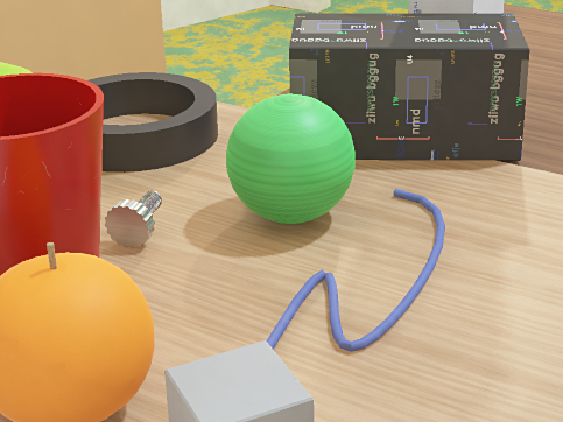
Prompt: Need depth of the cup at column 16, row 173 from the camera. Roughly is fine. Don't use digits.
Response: Four hundred twenty-one millimetres.

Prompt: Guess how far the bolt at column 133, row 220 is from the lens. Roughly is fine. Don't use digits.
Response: Five hundred twenty-two millimetres.

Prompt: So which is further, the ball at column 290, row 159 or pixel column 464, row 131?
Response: Pixel column 464, row 131.

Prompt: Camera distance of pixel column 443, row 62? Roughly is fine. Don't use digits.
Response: Five hundred eighty-five millimetres.

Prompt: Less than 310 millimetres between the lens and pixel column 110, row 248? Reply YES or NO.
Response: NO.

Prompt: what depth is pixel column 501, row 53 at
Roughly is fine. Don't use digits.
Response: Five hundred eighty millimetres.

